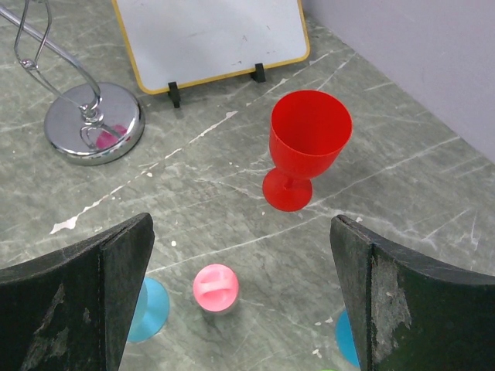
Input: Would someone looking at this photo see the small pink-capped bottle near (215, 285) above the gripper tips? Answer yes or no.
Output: no
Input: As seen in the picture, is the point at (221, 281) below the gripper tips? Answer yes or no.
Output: yes
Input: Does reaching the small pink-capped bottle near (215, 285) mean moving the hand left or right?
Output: left
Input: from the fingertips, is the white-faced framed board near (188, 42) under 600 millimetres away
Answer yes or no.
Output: yes
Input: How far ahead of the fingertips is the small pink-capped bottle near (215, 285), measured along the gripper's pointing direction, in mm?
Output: 19 millimetres
